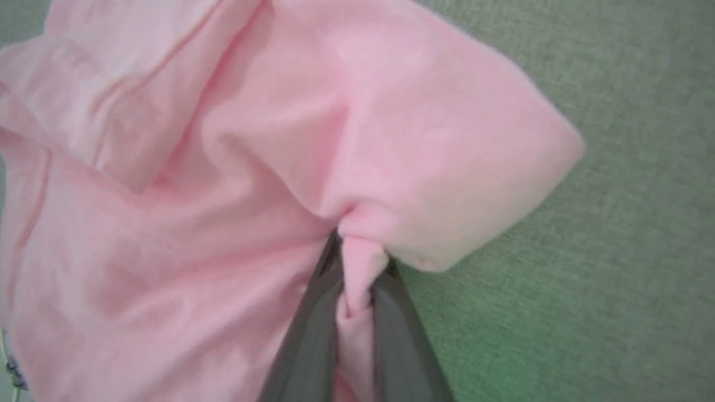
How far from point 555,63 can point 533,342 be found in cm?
9.0

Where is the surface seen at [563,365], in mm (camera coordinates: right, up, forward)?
(64, -51, 82)

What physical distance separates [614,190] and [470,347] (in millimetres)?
66

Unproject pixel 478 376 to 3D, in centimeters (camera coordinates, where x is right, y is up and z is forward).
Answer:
(3.9, -5.6, 8.6)

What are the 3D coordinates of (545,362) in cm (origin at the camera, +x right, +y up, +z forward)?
(5.9, -5.0, 8.3)

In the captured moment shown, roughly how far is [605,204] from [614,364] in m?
0.05

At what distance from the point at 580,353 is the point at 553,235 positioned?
37mm

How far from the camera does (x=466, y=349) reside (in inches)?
3.43

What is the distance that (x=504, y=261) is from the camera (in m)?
0.09

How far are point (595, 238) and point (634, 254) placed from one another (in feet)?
0.04

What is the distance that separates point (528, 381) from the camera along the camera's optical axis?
0.08 metres

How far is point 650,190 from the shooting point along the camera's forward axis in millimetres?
81

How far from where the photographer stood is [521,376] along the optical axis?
8.4cm

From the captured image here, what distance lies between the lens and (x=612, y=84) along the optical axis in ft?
0.28

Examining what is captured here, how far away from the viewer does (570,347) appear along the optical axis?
0.269 feet

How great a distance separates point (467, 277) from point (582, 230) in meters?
0.04

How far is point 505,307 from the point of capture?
86 mm

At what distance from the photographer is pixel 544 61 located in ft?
0.29
